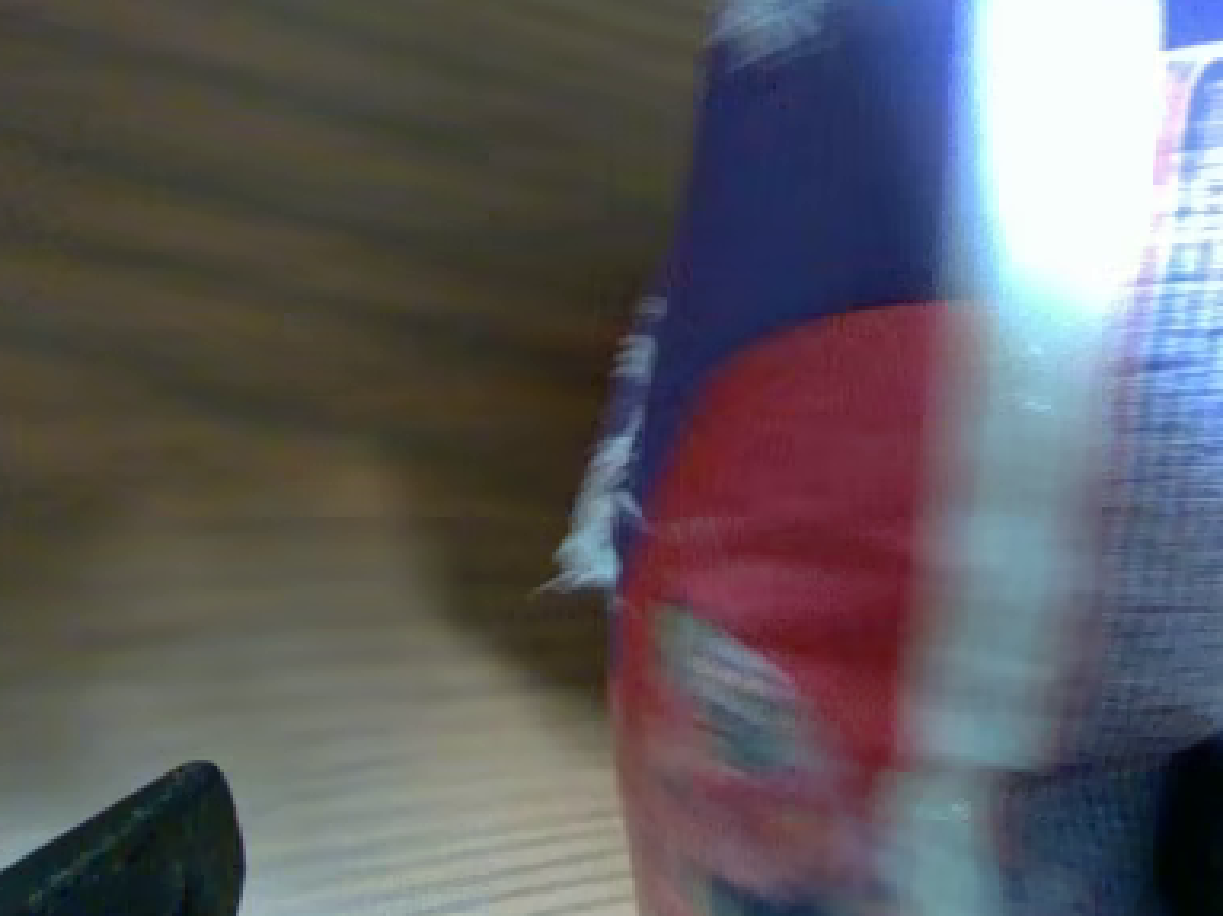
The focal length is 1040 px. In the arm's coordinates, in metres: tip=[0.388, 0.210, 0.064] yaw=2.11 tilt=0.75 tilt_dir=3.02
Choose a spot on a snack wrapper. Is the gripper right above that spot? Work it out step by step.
Snack wrapper: at (953, 521)
Spot straight below the gripper: (681, 854)
Gap right in the picture ≈ 0.010 m
Gap up in the picture ≈ 0.029 m
Picture right, in the arm's axes = (cos(yaw), sin(yaw)) = (cos(2.11), sin(2.11)) = (-0.513, 0.858)
Picture up, in the arm's axes = (-sin(yaw), cos(yaw)) = (-0.858, -0.513)
Move = gap right × picture right + gap up × picture up = 0.010 × (-0.513, 0.858) + 0.029 × (-0.858, -0.513) = (-0.030, -0.006) m
Target = tip + move = (0.388, 0.210) + (-0.030, -0.006) = (0.358, 0.204) m
Distance to move = √((-0.030)² + (-0.006)²) = 0.031 m
Lined up (within 0.02 m)? 0.031 ≥ 0.02, so no
